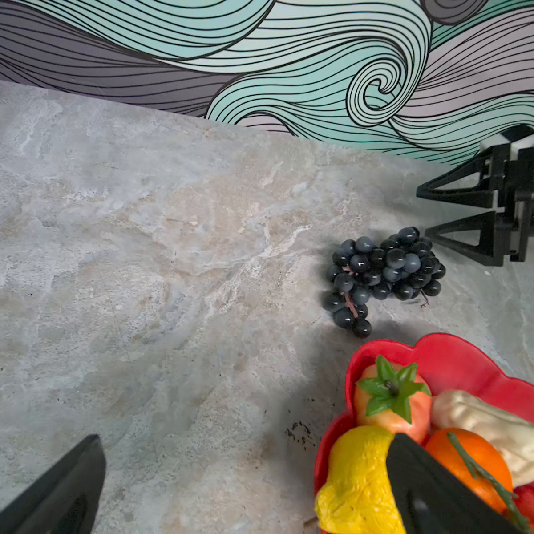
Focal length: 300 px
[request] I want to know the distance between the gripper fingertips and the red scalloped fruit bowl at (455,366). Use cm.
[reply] 25.5 centimetres
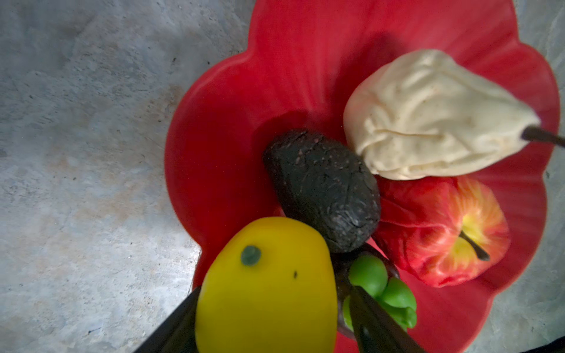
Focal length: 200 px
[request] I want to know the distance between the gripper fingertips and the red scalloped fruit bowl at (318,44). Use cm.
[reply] 12.7 centimetres
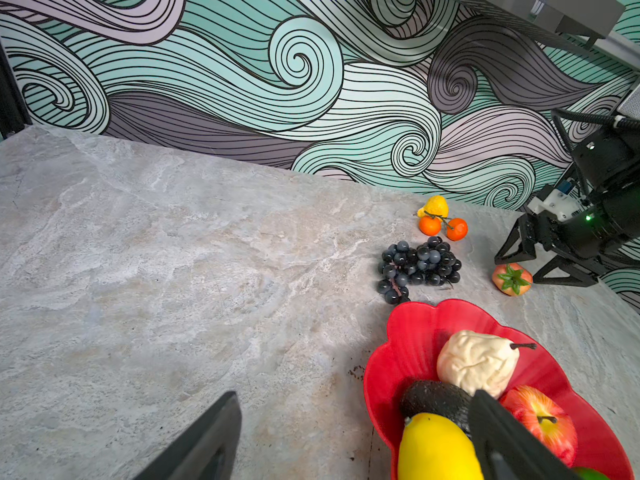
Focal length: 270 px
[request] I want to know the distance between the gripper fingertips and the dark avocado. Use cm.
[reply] 18.4 centimetres
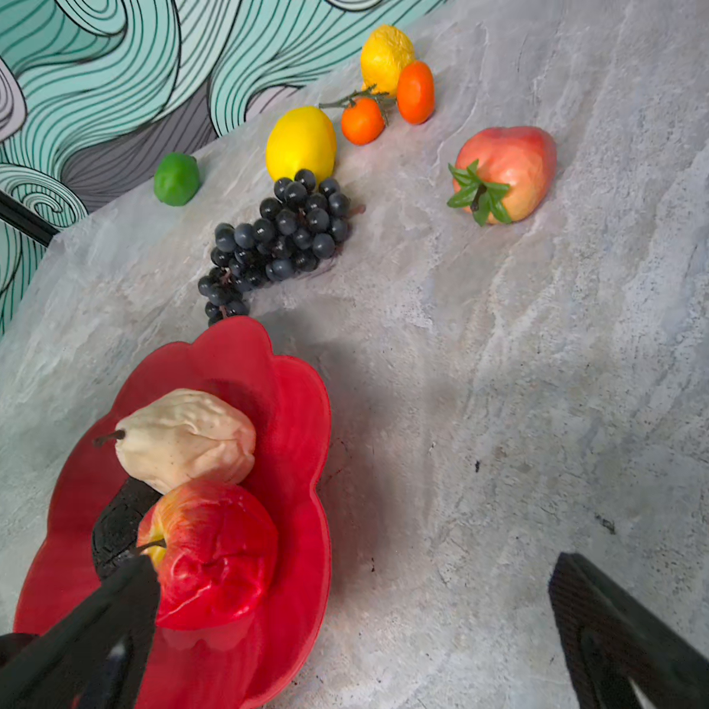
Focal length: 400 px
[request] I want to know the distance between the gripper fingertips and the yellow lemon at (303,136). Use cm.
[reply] 36.6 centimetres
